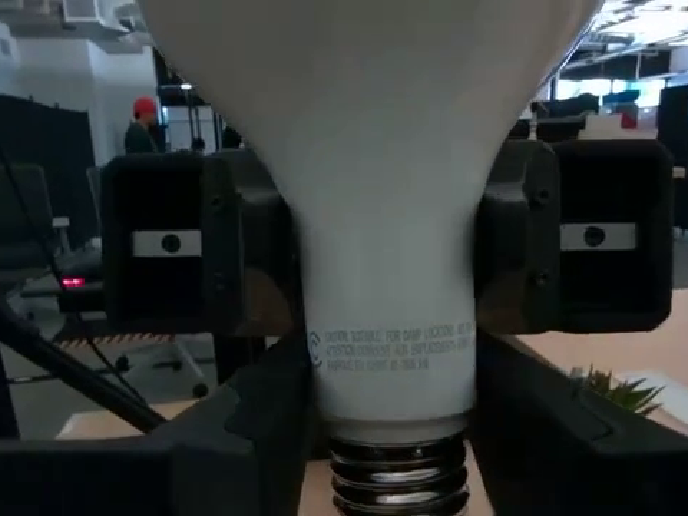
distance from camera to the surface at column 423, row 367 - 88 millimeters
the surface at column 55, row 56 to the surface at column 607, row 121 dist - 5402 millimeters
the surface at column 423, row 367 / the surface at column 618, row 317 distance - 111 millimeters
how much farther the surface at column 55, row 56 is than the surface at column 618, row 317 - 4856 millimeters
